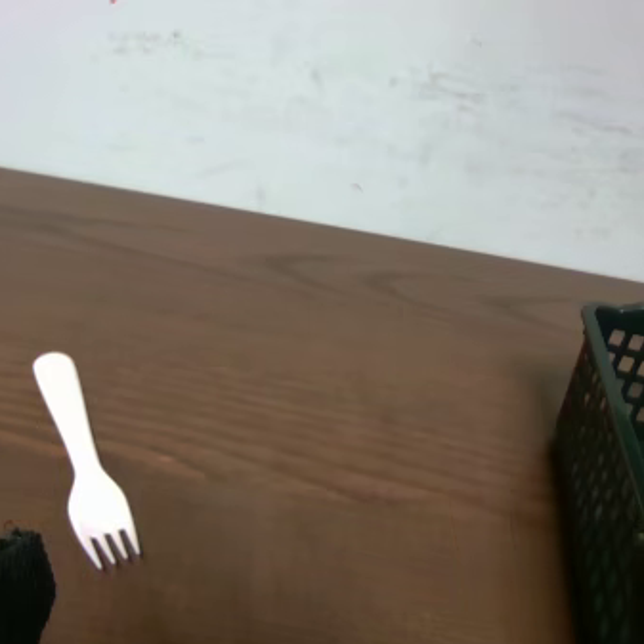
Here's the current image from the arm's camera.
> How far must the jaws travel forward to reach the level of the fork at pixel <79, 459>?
About 181 millimetres, forward only.
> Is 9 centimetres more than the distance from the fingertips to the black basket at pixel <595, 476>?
No
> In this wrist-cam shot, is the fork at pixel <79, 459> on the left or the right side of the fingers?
Pretty sure it's left.
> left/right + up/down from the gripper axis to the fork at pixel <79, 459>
Aligning the claw with the fork at pixel <79, 459> in the gripper's own frame takes 125 millimetres left and 115 millimetres down.
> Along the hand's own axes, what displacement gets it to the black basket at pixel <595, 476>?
Move 120 millimetres right, 105 millimetres down and 155 millimetres forward.
